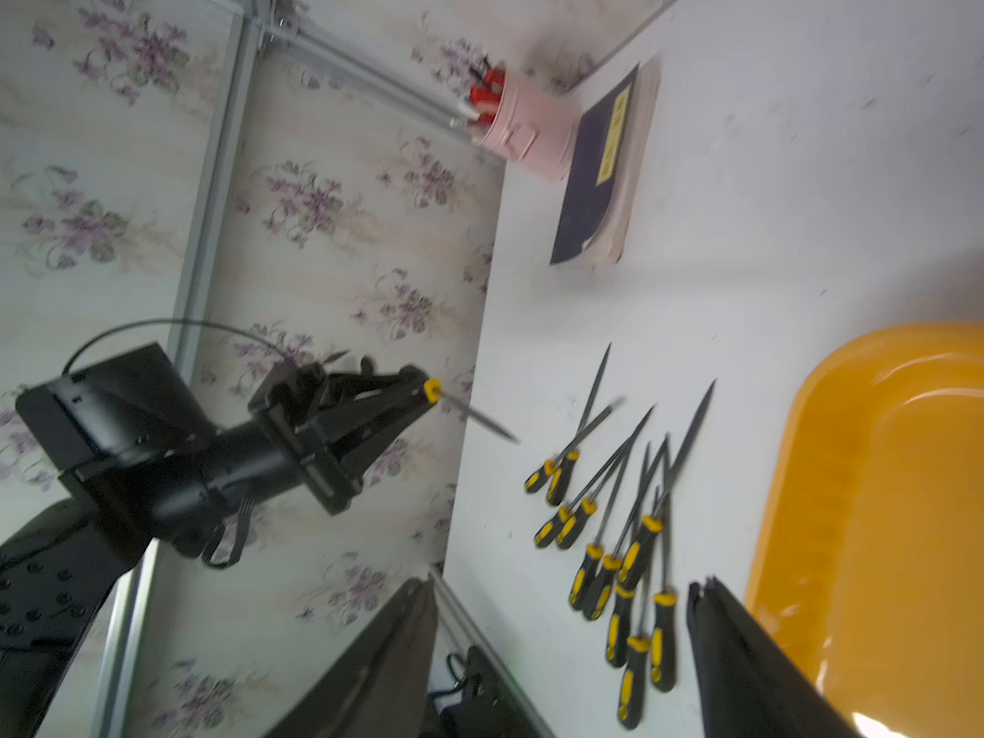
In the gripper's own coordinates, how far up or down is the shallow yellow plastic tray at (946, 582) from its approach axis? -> Move 8.5 cm down.
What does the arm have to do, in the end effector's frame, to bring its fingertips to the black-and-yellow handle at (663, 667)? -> Go 8.0 cm right, 23.1 cm down and 11.8 cm forward.
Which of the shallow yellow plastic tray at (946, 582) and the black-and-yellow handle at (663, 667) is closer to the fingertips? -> The shallow yellow plastic tray is the closer one.
